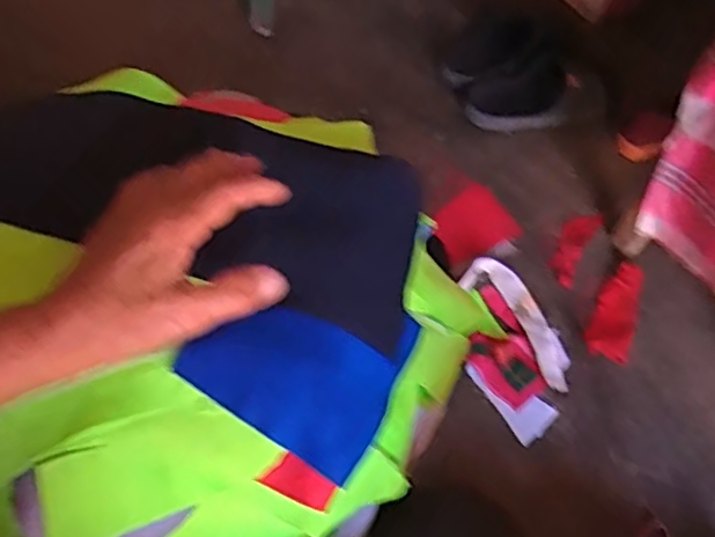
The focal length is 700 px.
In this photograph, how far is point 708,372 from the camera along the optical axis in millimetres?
934

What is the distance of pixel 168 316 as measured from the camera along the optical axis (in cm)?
34.3

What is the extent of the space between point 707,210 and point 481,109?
1.411ft

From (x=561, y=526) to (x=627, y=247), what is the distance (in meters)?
0.41

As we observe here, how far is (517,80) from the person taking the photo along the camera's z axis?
3.834 feet

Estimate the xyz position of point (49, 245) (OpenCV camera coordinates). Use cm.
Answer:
(-18.4, -1.3, 41.9)

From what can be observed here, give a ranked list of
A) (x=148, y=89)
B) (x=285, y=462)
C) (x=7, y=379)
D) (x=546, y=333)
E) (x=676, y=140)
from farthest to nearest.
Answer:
(x=546, y=333), (x=676, y=140), (x=148, y=89), (x=285, y=462), (x=7, y=379)

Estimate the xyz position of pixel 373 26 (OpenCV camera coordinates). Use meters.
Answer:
(0.027, -0.413, 1.194)

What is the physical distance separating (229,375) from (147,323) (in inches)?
2.40

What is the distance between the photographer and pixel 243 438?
0.38m

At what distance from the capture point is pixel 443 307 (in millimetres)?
471

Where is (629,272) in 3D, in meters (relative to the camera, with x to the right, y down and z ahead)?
(0.386, 0.006, 0.994)

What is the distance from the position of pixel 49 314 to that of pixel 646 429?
30.11 inches

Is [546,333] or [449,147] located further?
[449,147]

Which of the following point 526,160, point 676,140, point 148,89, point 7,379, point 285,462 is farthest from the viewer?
point 526,160

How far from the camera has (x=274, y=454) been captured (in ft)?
1.24

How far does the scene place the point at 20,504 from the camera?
0.36 metres

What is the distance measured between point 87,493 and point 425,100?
91.9 centimetres

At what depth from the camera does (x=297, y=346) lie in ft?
1.28

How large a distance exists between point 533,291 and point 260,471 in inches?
26.38

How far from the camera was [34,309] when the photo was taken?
13.25 inches

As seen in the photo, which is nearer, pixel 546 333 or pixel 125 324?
pixel 125 324
